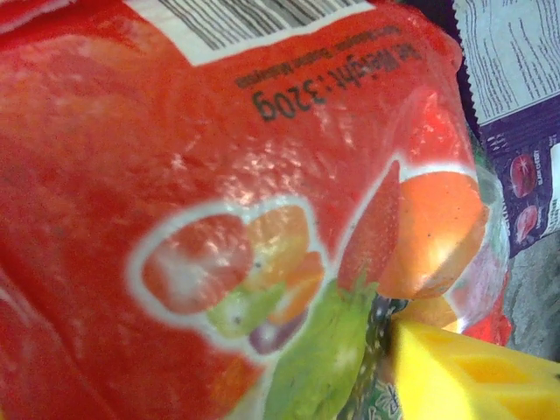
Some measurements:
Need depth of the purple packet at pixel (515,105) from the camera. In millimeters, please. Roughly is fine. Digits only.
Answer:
135
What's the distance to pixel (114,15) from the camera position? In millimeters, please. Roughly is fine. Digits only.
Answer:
50
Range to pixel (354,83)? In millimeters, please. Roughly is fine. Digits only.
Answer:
63
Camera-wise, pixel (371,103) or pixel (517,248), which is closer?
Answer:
pixel (371,103)
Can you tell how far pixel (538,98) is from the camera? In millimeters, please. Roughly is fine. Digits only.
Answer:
137
